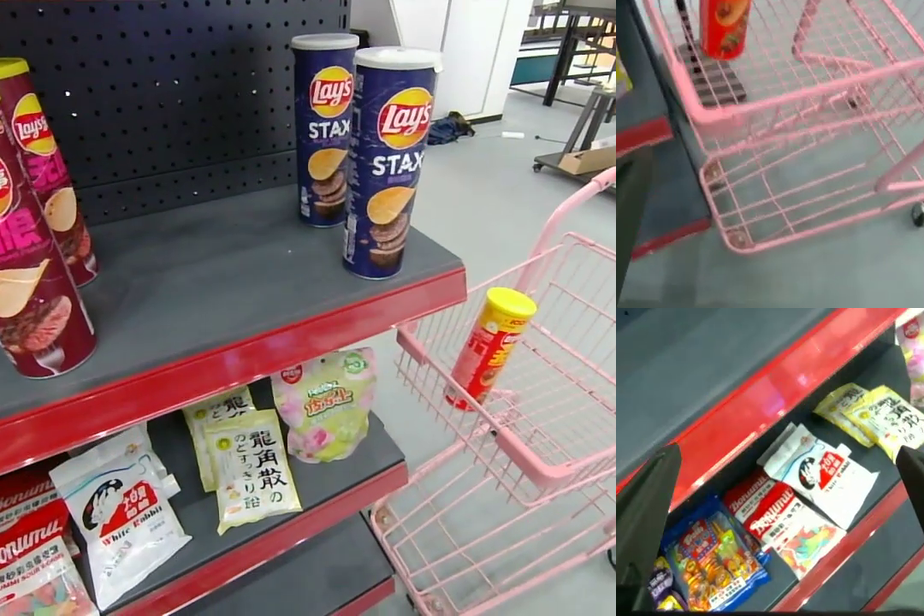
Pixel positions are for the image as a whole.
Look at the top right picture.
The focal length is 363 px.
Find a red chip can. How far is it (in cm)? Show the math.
Position in the image: (726, 11)
Edge pixels: (701, 16), (748, 16)
Size in pixels = 748 − 701 = 47 px
True size ≈ 6.1 cm
Depth = focal length × true size / size in pixels = 363 × 6.1 / 47 = 47.1 cm
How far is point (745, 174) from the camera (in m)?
1.077
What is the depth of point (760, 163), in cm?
109.7
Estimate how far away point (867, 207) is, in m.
1.053
